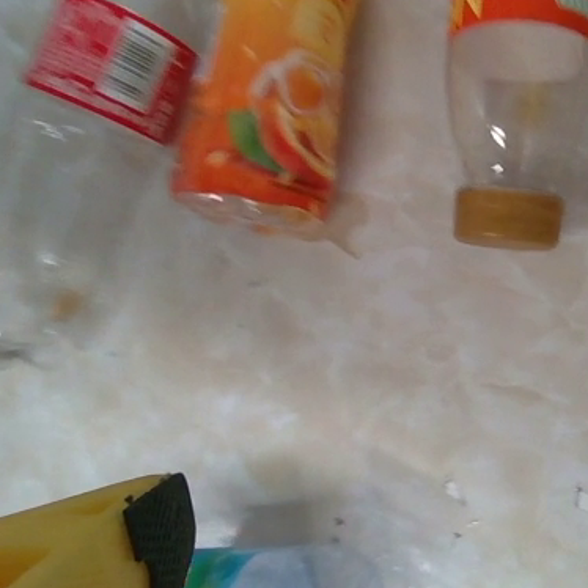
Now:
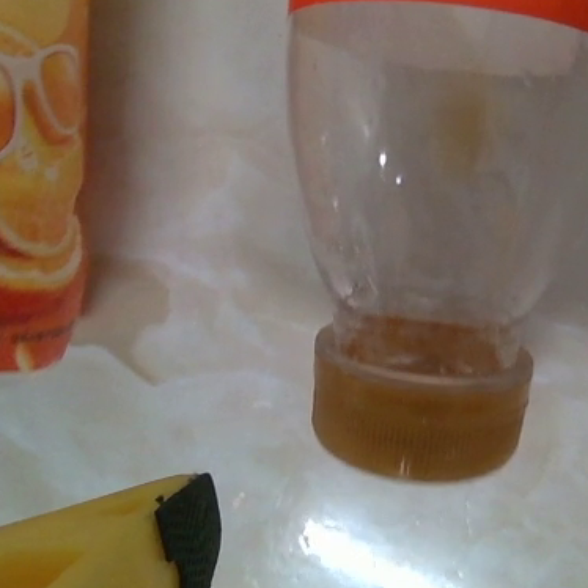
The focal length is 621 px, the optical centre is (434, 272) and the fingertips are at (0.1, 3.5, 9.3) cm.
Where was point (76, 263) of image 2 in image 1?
[334, 175]
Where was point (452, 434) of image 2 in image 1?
[522, 216]
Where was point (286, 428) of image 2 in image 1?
[433, 277]
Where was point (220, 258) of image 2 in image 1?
[397, 187]
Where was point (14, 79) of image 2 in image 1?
[323, 81]
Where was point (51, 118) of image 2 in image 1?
[332, 102]
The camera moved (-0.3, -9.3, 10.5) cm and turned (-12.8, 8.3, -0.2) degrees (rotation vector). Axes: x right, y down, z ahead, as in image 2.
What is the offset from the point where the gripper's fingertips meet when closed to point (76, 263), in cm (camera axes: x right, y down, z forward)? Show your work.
Same point in image 1: (334, 175)
Lens distortion: small
Corrected for the turn = (334, 175) rotated by (12.8, -8.3, 0.2) degrees = (229, 18)
Parallax in y = 18 - 263 = -245 px
Pixels from centre = 18 - 272 = -254 px
Depth = (focal length × move down - pixels from centre × move ahead) / parallax = (621 × (-9.3) - (-254) × 10.5) / (-245) = (-5775.3 - (-2667)) / (-245) = -3108.3 / (-245) = 12.7 cm
Right of the camera = (x - centre x) × depth / focal length = (76 - 434) × 12.7 / 621 = -7.3 cm
Down from the camera = (y - centre y) × depth / focal length = (263 - 272) × 12.7 / 621 = -0.2 cm
Offset = (right, down, depth) - fingertips = (-7.3, -0.2, 12.7) - (0.1, 3.5, 9.3) = (-7.4, -3.7, 3.4) cm
Would closing now pinch that exact spot? no
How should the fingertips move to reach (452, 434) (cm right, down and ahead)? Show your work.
Same point in image 1: (522, 216)
Lens distortion: small
Corrected for the turn = (522, 216) rotated by (12.8, -8.3, 0.2) degrees = (433, 72)
Parallax in y = 72 - 434 = -362 px
Pixels from centre = 72 - 272 = -200 px
Depth = (focal length × move down - pixels from centre × move ahead) / parallax = (621 × (-9.3) - (-200) × 10.5) / (-362) = (-5775.3 - (-2100)) / (-362) = -3675.3 / (-362) = 10.2 cm
Right of the camera = (x - centre x) × depth / focal length = (452 - 434) × 10.2 / 621 = 0.3 cm
Down from the camera = (y - centre y) × depth / focal length = (434 - 272) × 10.2 / 621 = 2.7 cm
Offset = (right, down, depth) - fingertips = (0.3, 2.7, 10.2) - (0.1, 3.5, 9.3) = (0.2, -0.8, 0.9) cm
Would closing now pinch that exact spot? maybe
